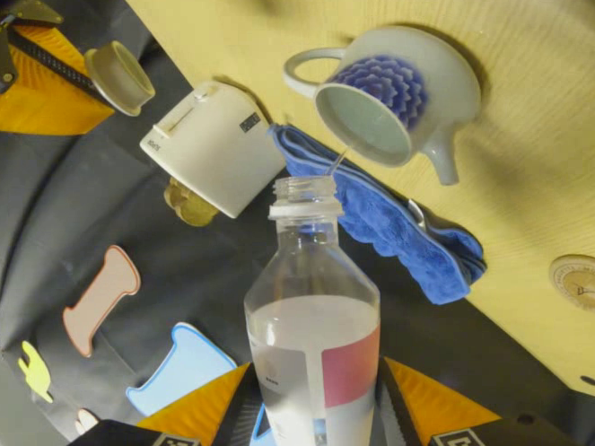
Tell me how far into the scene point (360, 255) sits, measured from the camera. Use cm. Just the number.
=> 48.6
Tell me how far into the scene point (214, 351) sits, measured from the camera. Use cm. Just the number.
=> 44.7
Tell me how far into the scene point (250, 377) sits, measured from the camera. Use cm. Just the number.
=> 11.6
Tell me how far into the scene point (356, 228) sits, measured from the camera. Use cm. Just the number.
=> 41.7
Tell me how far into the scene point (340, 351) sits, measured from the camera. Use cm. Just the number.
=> 9.4
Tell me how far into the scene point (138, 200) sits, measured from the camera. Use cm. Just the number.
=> 53.8
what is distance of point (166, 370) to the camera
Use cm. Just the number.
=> 44.6
